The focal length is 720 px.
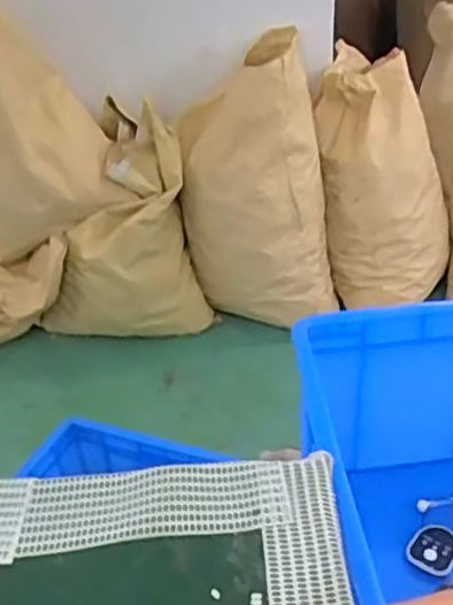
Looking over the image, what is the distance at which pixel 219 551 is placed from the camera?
0.429 metres

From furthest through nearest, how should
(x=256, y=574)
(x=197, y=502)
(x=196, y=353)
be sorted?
(x=196, y=353) → (x=197, y=502) → (x=256, y=574)

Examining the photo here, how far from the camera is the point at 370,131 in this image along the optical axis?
1591 mm

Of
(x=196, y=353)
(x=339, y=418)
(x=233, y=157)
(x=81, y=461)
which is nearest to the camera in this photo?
(x=339, y=418)

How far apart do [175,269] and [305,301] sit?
321 millimetres

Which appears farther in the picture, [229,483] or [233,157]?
[233,157]

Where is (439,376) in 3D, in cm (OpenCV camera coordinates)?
(23.1, 8.0, 75.9)

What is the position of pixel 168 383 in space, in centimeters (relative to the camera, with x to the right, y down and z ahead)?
(-13.5, 18.9, 166.5)

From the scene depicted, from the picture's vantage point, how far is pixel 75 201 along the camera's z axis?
1.627 m

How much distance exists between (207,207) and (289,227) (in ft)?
0.622

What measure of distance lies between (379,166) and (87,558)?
1.328 metres

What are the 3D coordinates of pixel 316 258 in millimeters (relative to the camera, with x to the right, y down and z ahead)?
(212, -102, 1689)

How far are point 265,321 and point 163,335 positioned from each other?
0.840 ft

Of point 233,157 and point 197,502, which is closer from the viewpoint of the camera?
point 197,502

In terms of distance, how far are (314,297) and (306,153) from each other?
0.341 metres

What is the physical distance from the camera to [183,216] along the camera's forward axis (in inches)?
68.28

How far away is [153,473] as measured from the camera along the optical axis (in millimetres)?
477

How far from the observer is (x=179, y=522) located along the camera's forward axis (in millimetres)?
447

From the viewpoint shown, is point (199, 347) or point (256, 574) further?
point (199, 347)

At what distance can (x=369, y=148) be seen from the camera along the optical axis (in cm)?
159.2

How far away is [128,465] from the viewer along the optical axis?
1242mm

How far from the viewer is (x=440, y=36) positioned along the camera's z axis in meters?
1.895

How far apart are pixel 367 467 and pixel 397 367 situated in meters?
0.149
